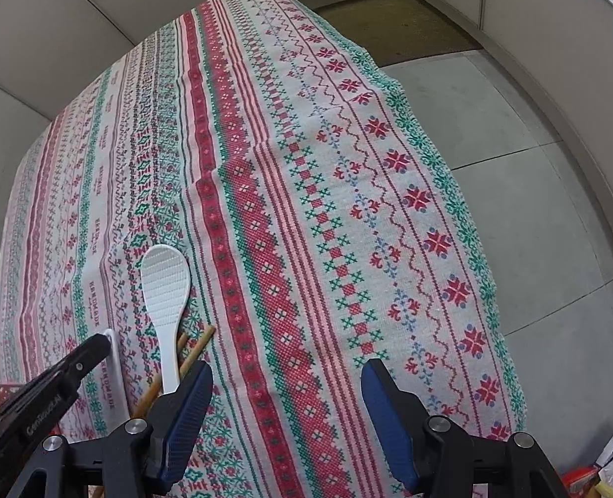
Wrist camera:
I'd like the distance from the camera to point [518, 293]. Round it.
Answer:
16 in
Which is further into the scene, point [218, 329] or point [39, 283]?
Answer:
point [39, 283]
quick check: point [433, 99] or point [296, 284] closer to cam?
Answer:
point [296, 284]
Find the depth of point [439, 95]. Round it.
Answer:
22 in
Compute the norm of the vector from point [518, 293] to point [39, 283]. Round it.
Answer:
27 in
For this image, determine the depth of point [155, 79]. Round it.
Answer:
12 in
